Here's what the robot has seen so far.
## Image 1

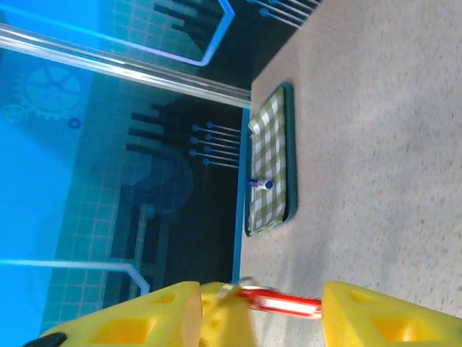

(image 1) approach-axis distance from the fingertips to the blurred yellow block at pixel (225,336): 41 mm
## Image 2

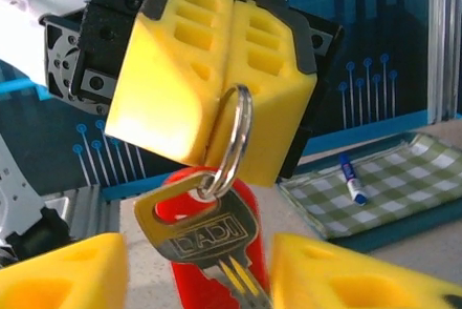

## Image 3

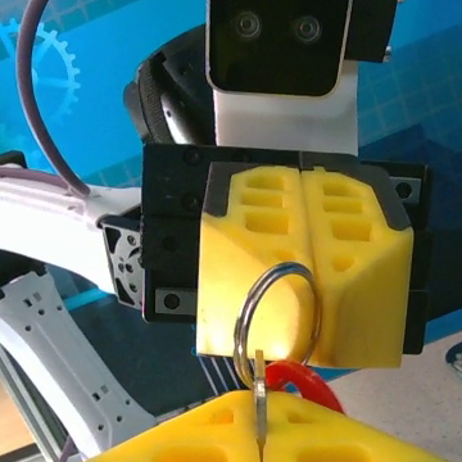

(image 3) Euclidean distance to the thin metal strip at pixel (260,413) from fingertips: 17 mm
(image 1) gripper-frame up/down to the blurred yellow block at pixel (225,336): Down: 69 mm
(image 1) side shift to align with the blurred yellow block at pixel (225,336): Left: 16 mm
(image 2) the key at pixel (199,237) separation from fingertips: 7 mm
